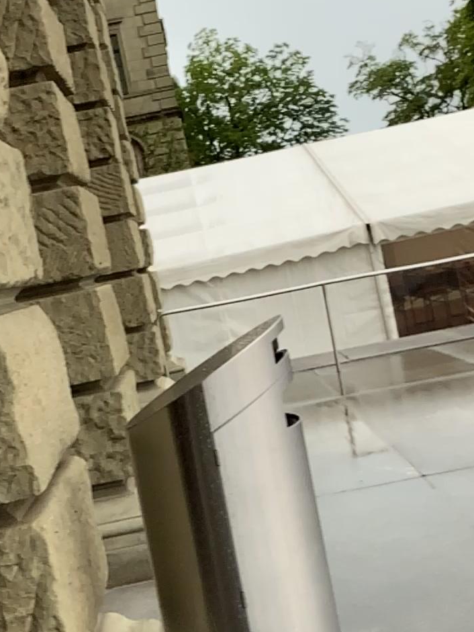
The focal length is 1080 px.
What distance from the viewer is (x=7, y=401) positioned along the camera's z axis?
8.56ft

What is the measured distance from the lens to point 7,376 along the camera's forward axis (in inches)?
105

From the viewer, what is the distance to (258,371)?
2.91 metres

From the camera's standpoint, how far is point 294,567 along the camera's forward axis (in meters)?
2.95

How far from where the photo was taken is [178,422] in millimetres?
2845

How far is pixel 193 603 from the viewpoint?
9.73 feet

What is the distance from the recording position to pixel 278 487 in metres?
2.92

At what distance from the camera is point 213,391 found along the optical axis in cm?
284
